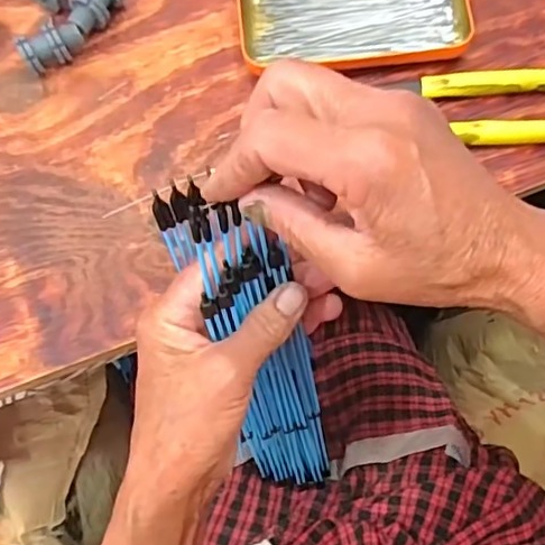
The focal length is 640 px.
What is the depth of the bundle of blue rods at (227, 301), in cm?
41.5
